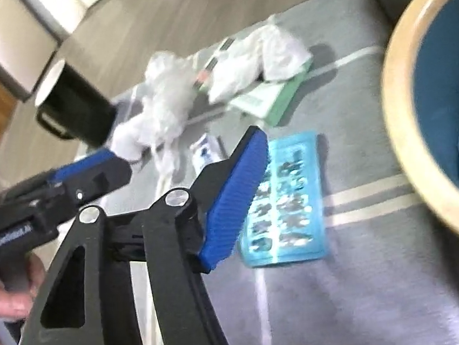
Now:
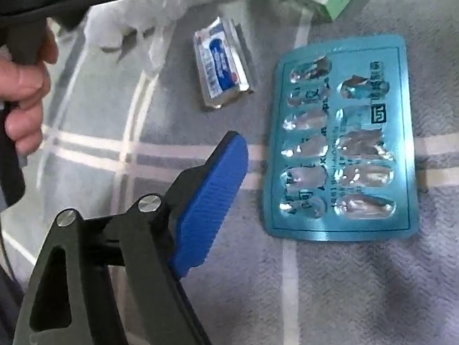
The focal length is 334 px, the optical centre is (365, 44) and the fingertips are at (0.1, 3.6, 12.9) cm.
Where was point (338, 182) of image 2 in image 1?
[280, 228]
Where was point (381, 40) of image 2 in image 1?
[301, 136]
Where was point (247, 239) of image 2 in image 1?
[235, 272]
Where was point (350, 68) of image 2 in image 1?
[283, 157]
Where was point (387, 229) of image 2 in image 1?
[311, 252]
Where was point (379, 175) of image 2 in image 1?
[303, 221]
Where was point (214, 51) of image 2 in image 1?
[204, 156]
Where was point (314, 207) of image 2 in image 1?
[268, 244]
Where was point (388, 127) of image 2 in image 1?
[306, 191]
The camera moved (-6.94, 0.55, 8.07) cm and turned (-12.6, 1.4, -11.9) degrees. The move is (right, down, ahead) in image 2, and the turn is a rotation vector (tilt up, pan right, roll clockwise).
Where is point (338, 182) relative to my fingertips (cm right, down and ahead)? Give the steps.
Same point in image 1: (280, 228)
Lens distortion: too large to triangulate
Depth ≈ 12.9 cm
Right of the camera ≈ -1.1 cm
Down from the camera ≈ 5.7 cm
Offset = (right, down, depth) - fingertips = (-1.1, 5.7, 12.9) - (0.1, 3.6, 12.9) = (-1.2, 2.1, 0.0) cm
Between the fingers? no
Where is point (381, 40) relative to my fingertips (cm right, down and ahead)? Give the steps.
Same point in image 1: (301, 136)
Lens distortion: small
With the camera's turn undone = (301, 136) rotated by (12.6, -1.4, 11.9) degrees = (285, 46)
Parallax in x = 285 - 381 = -96 px
Pixels from centre = 285 - 365 = -80 px
Depth = (focal length × move right - pixels from centre × move ahead) / parallax = (334 × (-6.94) - (-80) × 8.07) / (-96) = (-2317.96 - (-645.6)) / (-96) = -1672.36 / (-96) = 17.4 cm
Right of the camera = (x - centre x) × depth / focal length = (381 - 365) × 17.4 / 334 = 0.8 cm
Down from the camera = (y - centre y) × depth / focal length = (40 - 44) × 17.4 / 334 = -0.2 cm
Offset = (right, down, depth) - fingertips = (0.8, -0.2, 17.4) - (0.1, 3.6, 12.9) = (0.7, -3.8, 4.5) cm
Between the fingers? no
